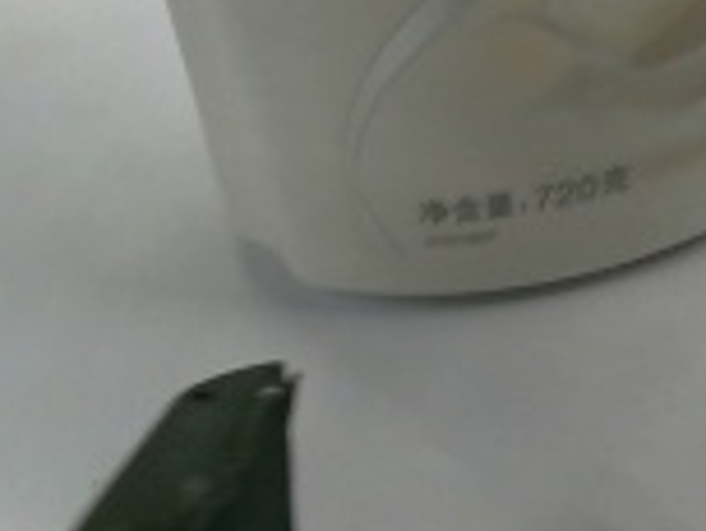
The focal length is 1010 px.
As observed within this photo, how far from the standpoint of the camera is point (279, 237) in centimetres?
15.4

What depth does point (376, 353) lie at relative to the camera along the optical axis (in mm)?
154

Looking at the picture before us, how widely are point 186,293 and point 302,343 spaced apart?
0.022 meters

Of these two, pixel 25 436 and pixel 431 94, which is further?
pixel 25 436

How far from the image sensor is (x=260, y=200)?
0.489 feet

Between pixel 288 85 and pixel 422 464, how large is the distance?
5.6 cm

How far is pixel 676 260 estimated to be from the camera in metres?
0.155

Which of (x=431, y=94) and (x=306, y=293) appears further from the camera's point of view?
(x=306, y=293)

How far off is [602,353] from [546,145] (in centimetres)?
3.6

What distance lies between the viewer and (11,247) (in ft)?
0.587

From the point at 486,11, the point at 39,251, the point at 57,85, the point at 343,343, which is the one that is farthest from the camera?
the point at 57,85

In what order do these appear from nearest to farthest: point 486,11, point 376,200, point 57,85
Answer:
point 486,11, point 376,200, point 57,85

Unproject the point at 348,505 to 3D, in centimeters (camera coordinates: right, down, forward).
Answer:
(0.0, 3.4, 14.0)

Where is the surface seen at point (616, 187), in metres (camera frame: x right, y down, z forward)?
(0.036, -0.011, 0.137)

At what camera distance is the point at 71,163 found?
0.188m

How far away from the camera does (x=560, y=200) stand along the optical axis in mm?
137

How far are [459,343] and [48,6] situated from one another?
11.6 centimetres

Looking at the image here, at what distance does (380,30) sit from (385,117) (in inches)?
0.48

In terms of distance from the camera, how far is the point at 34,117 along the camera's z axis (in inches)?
7.74

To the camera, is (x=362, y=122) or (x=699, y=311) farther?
(x=699, y=311)

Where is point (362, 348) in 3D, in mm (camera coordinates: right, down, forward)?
(2, 13, 155)

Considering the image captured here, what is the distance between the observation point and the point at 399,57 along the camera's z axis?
11.9 centimetres
